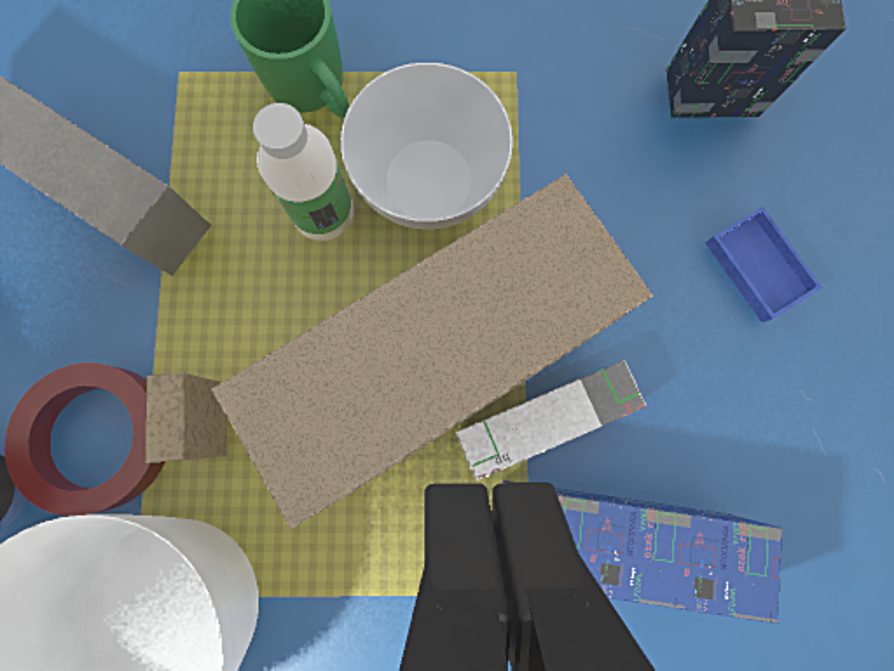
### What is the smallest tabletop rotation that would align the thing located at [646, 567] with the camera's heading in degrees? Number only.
84

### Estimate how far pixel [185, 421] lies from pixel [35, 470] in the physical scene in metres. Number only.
0.141

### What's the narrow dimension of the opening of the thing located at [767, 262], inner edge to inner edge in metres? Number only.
0.043

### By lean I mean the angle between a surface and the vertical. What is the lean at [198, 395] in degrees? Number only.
0

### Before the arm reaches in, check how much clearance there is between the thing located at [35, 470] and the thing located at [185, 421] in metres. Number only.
0.018

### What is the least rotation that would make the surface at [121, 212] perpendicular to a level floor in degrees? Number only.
90

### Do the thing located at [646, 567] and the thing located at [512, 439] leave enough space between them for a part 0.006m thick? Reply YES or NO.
YES

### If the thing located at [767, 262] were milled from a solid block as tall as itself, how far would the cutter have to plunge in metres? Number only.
0.013

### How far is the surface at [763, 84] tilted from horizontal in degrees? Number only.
90

